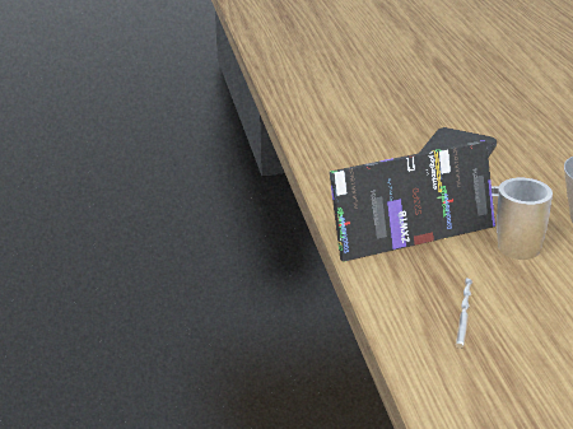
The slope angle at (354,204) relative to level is 71°.
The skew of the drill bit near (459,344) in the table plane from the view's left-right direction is 75°.
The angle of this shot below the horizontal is 32°.
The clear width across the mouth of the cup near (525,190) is 40mm.
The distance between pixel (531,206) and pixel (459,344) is 157mm.
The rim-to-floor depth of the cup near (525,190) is 62mm.
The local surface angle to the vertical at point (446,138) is 90°.
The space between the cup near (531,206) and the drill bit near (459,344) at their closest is 58mm.
